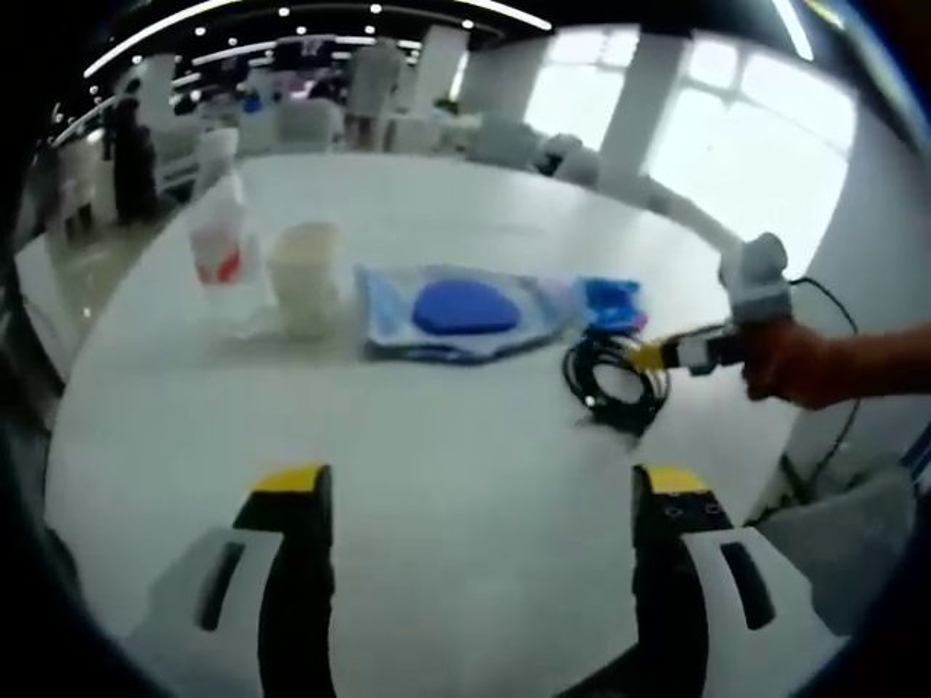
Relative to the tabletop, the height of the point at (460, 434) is 0.0 cm.
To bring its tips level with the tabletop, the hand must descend 7.4 cm.
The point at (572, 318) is 1.6 cm above the tabletop.
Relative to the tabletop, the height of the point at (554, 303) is 2.1 cm.
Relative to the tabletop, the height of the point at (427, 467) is 0.0 cm.
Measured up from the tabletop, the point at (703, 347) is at 9.5 cm.
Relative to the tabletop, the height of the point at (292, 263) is 7.5 cm.
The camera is 19.3 cm above the tabletop.
